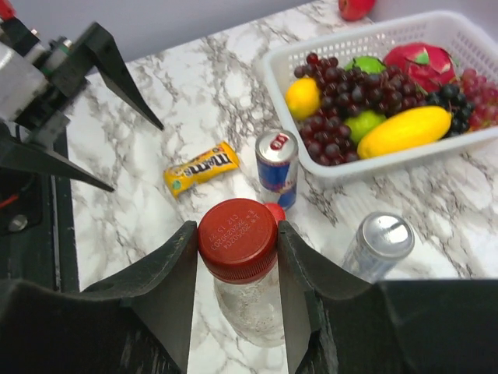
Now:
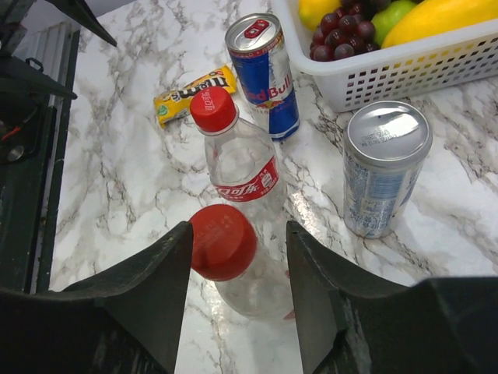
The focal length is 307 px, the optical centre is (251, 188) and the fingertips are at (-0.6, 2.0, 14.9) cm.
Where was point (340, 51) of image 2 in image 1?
[329, 149]
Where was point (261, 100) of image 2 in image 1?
[276, 188]
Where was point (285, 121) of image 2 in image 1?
[288, 199]
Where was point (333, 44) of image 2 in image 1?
[324, 143]
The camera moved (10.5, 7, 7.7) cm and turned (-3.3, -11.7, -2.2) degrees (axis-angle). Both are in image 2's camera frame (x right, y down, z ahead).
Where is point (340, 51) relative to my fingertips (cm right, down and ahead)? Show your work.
In image 1: (329, 149)
Lens distortion: small
With the camera's turn undone = (329, 149) rotated by (3.3, 11.7, 2.2) degrees = (404, 132)
Parallax in y = 132 - 51 = 81 px
Pixels from centre = 132 - 188 = -56 px
Depth = (focal length × move down - pixels from centre × move ahead) / parallax = (307 × 7 - (-56) × 7.7) / 81 = (2149 - (-431.2)) / 81 = 2580.2 / 81 = 31.9 cm
Right of the camera ≈ 9.4 cm
Down from the camera ≈ -14.4 cm
From the fingertips = (right, down, depth) - fingertips = (9.4, -14.4, 31.9) - (-0.6, 2.0, 14.9) = (10.0, -16.4, 17.0) cm
Is that point where the fingertips would close? no
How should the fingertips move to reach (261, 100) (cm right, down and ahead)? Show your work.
In image 1: (276, 188)
Lens distortion: small
With the camera's turn undone = (276, 188) rotated by (3.3, 11.7, 2.2) degrees = (342, 172)
Parallax in x = 342 - 261 = 81 px
Pixels from centre = 342 - 251 = 91 px
Depth = (focal length × move right - pixels from centre × move ahead) / parallax = (307 × 10.5 - 91 × 7.7) / 81 = (3223.5 - 700.7) / 81 = 2522.8 / 81 = 31.1 cm
Right of the camera = (x - centre x) × depth / focal length = (261 - 251) × 31.1 / 307 = 1.0 cm
Down from the camera = (y - centre y) × depth / focal length = (100 - 188) × 31.1 / 307 = -8.9 cm
From the fingertips = (right, down, depth) - fingertips = (1.0, -8.9, 31.1) - (-0.6, 2.0, 14.9) = (1.6, -10.9, 16.2) cm
Is that point where the fingertips would close? no
